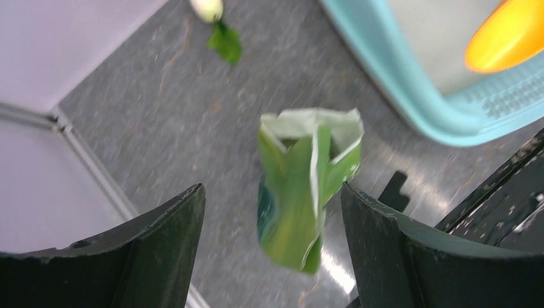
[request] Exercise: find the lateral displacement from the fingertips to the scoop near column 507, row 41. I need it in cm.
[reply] Right 17.2 centimetres
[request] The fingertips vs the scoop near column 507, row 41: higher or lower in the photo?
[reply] Lower
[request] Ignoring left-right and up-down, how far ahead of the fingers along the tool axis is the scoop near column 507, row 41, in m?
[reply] 0.112 metres
